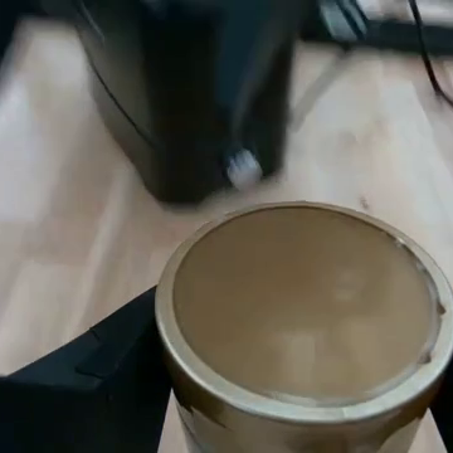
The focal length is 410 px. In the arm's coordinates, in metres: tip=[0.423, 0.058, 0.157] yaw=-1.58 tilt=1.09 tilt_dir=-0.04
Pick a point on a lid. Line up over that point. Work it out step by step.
Lid: pixel (307, 308)
Spot straight below the gripper: (296, 298)
Offset right in the image: about -0.001 m
Offset up in the image: about -0.013 m
Image right, in the arm's axes = (cos(yaw), sin(yaw)) = (cos(-1.58), sin(-1.58)) = (-0.009, -1.000)
Image up, in the arm's axes = (-sin(yaw), cos(yaw)) = (1.000, -0.009)
Move = offset right * image right + offset up * image up = -0.001 * (-0.009, -1.000) + (-0.013) * (1.000, -0.009) = (-0.013, 0.001) m
Target = tip + move = (0.423, 0.058) + (-0.013, 0.001) = (0.410, 0.059) m
Distance to move = sqrt((-0.013)^2 + 0.001^2) = 0.013 m
Lined up before moving (within 0.02 m)? 0.013 < 0.02, so yes
